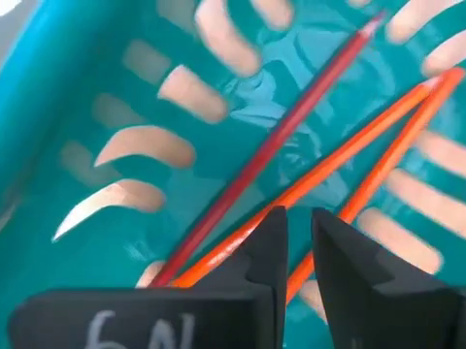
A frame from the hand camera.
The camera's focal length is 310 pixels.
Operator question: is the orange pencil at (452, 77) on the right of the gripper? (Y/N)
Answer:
Y
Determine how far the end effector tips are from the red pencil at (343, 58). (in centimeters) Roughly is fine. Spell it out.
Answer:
Seven centimetres
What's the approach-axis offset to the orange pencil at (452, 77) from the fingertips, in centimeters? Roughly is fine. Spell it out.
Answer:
Five centimetres
